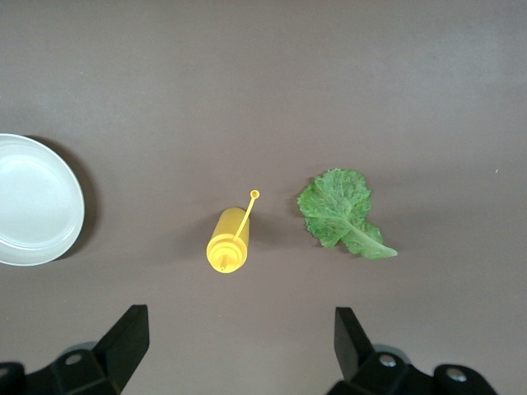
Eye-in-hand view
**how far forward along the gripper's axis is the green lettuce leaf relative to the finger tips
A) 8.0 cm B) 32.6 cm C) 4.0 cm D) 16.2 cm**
B

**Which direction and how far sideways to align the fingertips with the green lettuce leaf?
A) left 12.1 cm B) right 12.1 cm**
B

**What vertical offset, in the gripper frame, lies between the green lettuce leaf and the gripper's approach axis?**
up 1.5 cm

